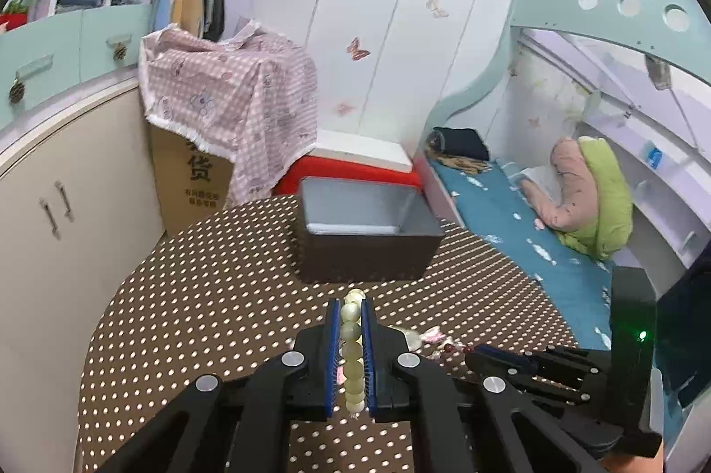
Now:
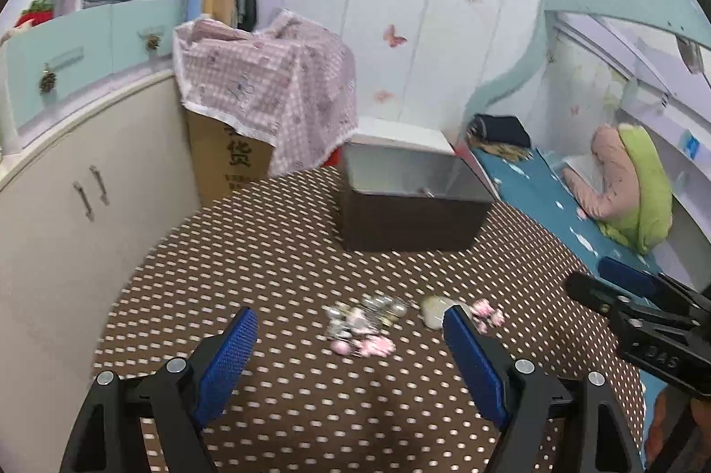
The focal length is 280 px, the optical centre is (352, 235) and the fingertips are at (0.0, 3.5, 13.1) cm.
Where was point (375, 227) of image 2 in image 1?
[331, 260]
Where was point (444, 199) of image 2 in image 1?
[396, 235]
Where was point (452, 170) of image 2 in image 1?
[405, 205]
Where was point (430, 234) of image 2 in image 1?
[383, 267]
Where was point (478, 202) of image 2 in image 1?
[430, 236]
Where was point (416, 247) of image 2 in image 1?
[371, 278]
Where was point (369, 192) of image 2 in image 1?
[323, 232]
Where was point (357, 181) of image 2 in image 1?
[311, 222]
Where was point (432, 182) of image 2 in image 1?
[386, 216]
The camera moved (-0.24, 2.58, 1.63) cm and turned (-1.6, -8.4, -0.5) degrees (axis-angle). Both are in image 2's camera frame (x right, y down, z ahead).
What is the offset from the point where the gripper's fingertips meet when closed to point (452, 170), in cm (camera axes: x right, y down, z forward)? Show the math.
In image 1: (405, 205)
Lens distortion: too large to triangulate
Depth by eye ≈ 31.9 cm
Right of the camera ≈ 12.3 cm
Down from the camera ≈ -7.9 cm
Offset = (right, down, depth) - fingertips = (12.3, -7.9, 31.9) - (0.0, 3.5, 13.1) = (12.3, -11.4, 18.8) cm
If I closed now, would that point be between the fingertips? no
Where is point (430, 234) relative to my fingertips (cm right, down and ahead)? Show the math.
In image 1: (383, 267)
Lens distortion: small
Corrected for the turn = (383, 267) rotated by (1.6, 8.4, 0.5) degrees = (425, 260)
Parallax in y = 260 - 234 = 26 px
Pixels from centre = 260 - 235 = 25 px
Depth = (focal length * move down - pixels from centre * move ahead) / parallax = (280 * 2.58 - 25 * 1.63) / 26 = (722.4 - 40.75) / 26 = 681.65 / 26 = 26.2 cm
Right of the camera ≈ 7.5 cm
Down from the camera ≈ -0.1 cm
Offset = (right, down, depth) - fingertips = (7.5, -0.1, 26.2) - (0.0, 3.5, 13.1) = (7.5, -3.6, 13.1) cm
If I closed now, would that point be between the fingertips? no
